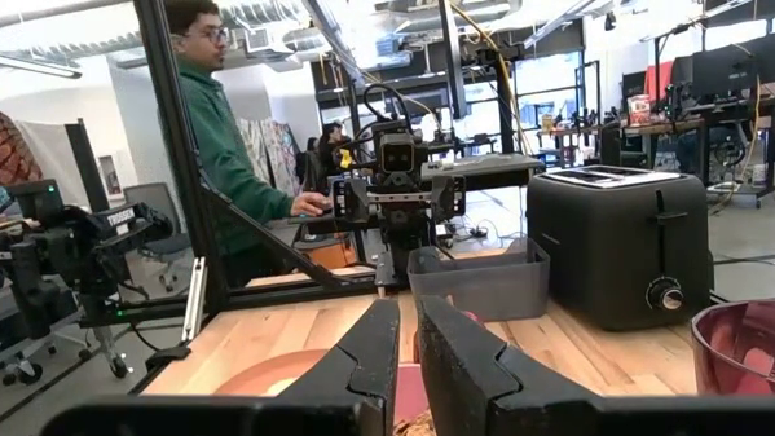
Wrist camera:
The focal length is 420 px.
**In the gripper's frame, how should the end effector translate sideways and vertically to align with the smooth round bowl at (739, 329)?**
27.6 cm to the right, then 12.6 cm down

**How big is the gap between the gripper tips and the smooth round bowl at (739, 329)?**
35.5 cm

